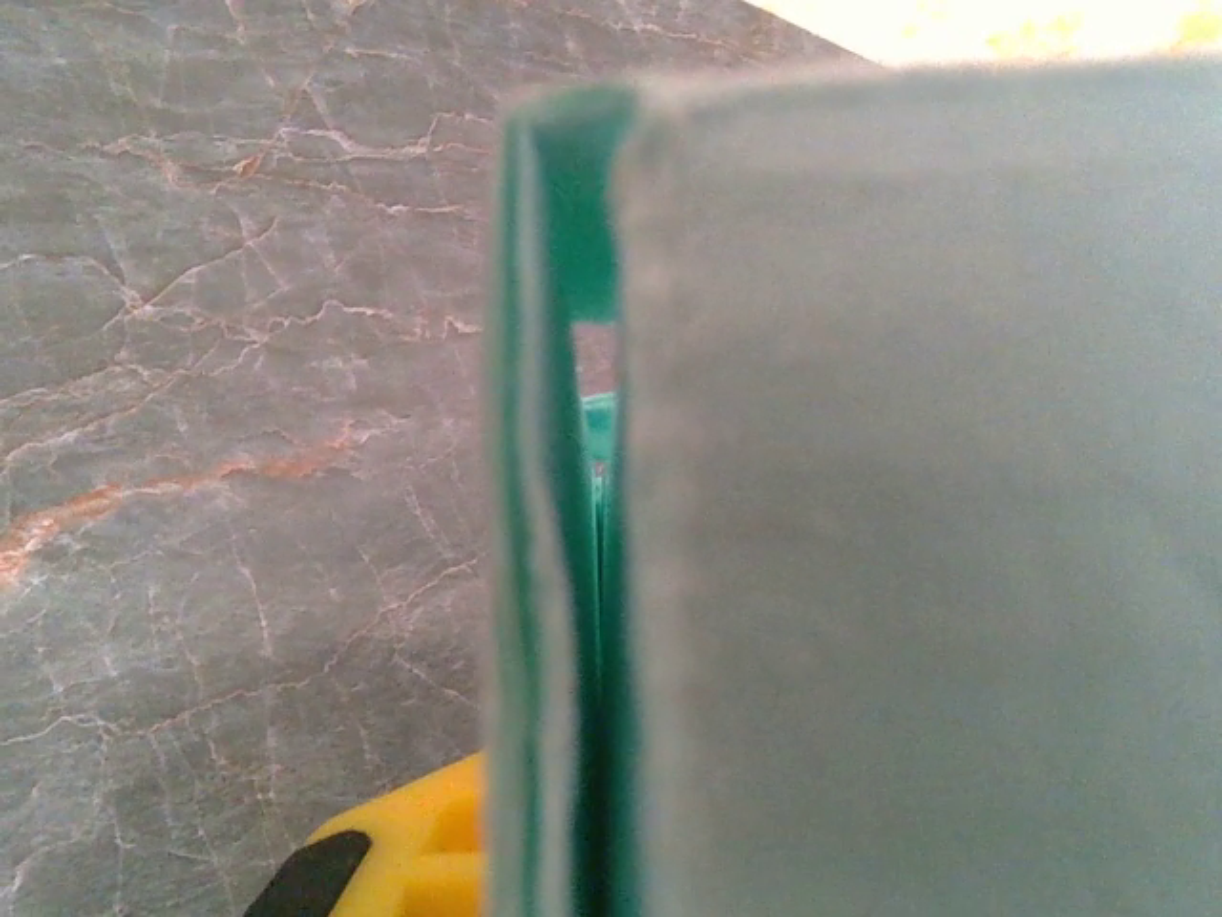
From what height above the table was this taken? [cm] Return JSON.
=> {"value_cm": 19.8}
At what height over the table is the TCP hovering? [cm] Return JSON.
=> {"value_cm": 10.9}
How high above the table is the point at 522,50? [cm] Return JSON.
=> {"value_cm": 0.0}
